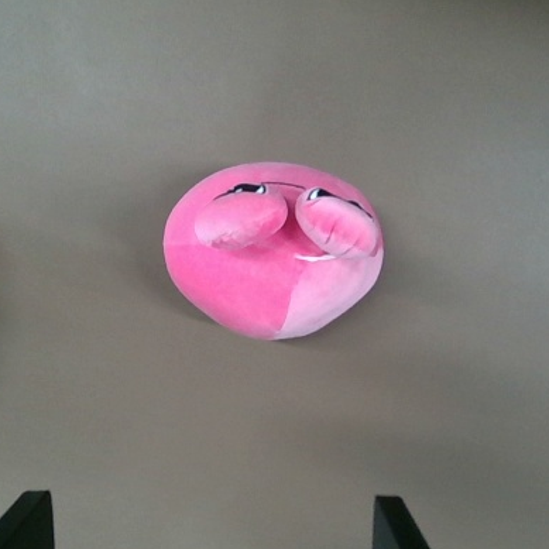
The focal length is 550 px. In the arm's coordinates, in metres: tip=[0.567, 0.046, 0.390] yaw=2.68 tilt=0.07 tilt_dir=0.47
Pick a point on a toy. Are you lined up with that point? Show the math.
Toy: at (274, 243)
Spot straight below the gripper: (252, 324)
Offset right in the picture ≈ 0.018 m
Offset up in the picture ≈ 0.066 m
Picture right, in the arm's axes = (cos(yaw), sin(yaw)) = (cos(2.68), sin(2.68)) = (-0.895, 0.445)
Picture up, in the arm's axes = (-sin(yaw), cos(yaw)) = (-0.445, -0.895)
Move = offset right · picture right + offset up · picture up = 0.018 · (-0.895, 0.445) + 0.066 · (-0.445, -0.895) = (-0.045, -0.051) m
New position = tip + move = (0.567, 0.046) + (-0.045, -0.051) = (0.522, -0.005) m
Length of the move = √((-0.045)² + (-0.051)²) = 0.068 m
Lined up (within 0.02 m)? 0.068 ≥ 0.02, so no
